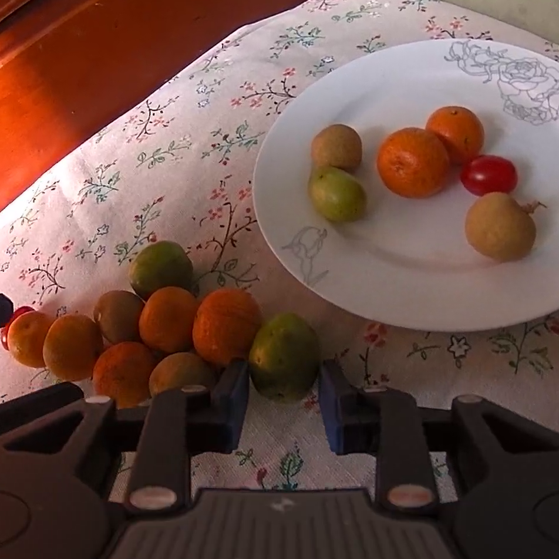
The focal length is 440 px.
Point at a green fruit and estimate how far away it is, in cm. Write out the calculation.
Location: (285, 350)
Edge pixels: (284, 313), (284, 401)
Apparent size = 401 − 313 = 88 px
Physical size ≈ 3.4 cm
Depth = focal length × physical size ÷ apparent size = 440 × 3.4 ÷ 88 = 17.0 cm
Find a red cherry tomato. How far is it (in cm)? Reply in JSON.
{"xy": [484, 175], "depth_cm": 17.5}
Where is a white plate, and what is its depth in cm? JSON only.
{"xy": [403, 265], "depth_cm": 17.9}
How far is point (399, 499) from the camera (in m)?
0.054
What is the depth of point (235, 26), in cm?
36.9
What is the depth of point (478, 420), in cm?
7.8
